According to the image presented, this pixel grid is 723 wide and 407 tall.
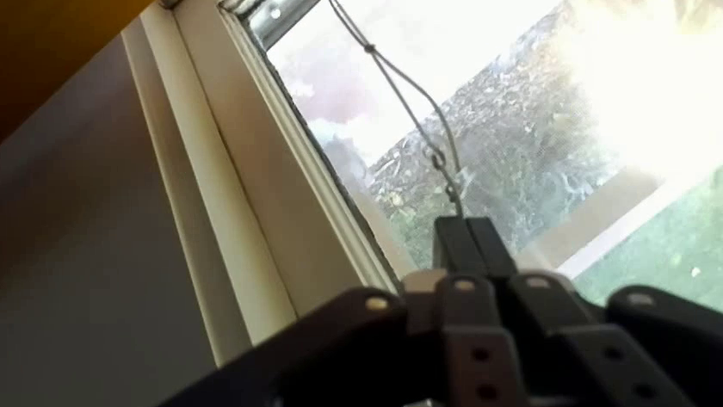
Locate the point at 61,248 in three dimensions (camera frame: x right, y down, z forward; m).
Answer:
(-0.161, 0.024, 0.339)

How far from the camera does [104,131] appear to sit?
1.232 feet

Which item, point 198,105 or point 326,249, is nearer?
point 326,249

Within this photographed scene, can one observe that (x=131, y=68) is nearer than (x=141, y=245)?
No

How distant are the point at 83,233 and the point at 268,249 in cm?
9.8

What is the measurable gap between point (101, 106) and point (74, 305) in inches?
5.50

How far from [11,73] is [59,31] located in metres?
0.032

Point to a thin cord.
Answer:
(370, 48)

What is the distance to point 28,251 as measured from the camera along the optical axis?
1.159 feet

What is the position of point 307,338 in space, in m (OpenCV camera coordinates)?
(-0.009, 0.023, 0.110)

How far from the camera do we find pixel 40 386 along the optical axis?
29.3 centimetres

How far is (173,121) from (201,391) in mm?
294

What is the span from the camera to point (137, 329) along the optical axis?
28.0cm

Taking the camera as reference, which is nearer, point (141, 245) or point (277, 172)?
point (141, 245)

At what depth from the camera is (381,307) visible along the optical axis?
121 mm

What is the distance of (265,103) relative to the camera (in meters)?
0.406

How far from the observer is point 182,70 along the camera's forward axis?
0.451 m

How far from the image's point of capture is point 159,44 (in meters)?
0.450
